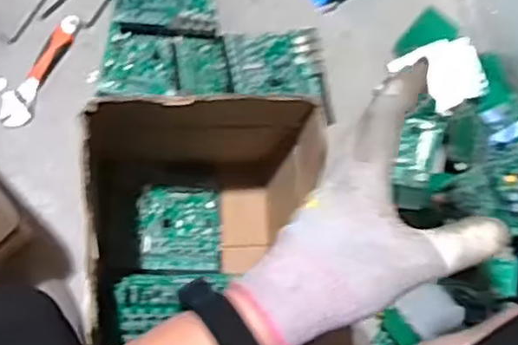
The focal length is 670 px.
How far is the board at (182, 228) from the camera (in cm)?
95.1
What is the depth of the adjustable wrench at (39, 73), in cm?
99.5
